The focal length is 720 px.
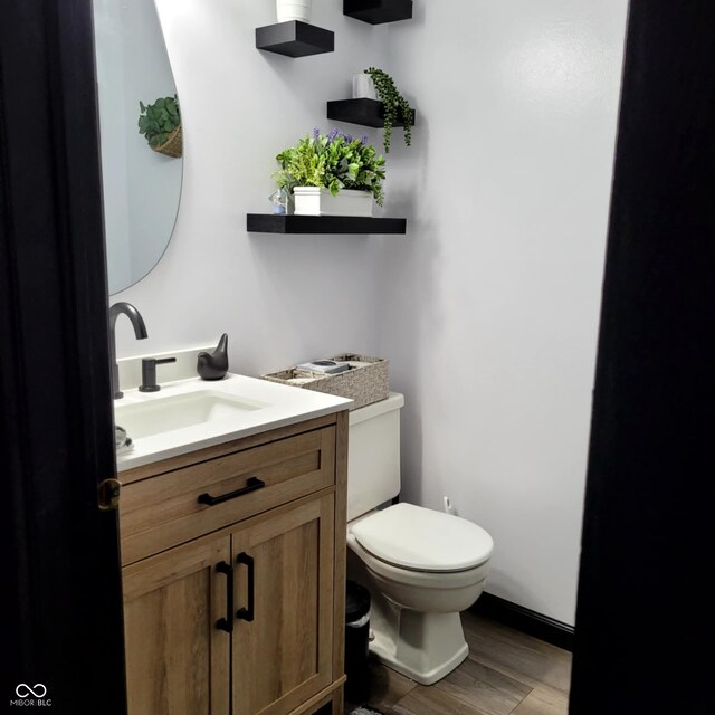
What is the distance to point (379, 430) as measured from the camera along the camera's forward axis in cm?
244

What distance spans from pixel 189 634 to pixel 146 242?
39.8 inches

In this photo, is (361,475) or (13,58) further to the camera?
(361,475)

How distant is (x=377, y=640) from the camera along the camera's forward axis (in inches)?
93.4

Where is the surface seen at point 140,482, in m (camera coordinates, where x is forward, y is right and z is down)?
(1.42, -0.43, 0.25)

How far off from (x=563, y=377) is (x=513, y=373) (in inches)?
7.0

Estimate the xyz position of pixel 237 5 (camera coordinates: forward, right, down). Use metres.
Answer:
(2.06, -0.34, -1.01)

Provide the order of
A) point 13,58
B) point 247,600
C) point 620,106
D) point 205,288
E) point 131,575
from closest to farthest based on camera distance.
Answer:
point 620,106, point 13,58, point 131,575, point 247,600, point 205,288

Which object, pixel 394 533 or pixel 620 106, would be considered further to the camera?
pixel 394 533

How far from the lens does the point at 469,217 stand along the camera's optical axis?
2.44m

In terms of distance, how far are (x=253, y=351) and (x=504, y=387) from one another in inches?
33.5

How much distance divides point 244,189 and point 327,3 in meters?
0.71

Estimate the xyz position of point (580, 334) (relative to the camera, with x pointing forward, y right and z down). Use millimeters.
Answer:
(2236, 695, -71)

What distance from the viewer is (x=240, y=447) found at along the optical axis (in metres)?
1.61

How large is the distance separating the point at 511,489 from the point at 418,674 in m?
0.67

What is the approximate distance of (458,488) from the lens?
102 inches

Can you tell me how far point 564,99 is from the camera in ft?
7.10

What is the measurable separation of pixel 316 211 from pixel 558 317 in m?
0.83

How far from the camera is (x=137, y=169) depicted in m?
1.92

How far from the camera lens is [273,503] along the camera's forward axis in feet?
5.63

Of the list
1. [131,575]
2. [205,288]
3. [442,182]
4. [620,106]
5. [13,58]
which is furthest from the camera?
[442,182]

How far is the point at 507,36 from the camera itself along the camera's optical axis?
2260mm

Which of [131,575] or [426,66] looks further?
[426,66]
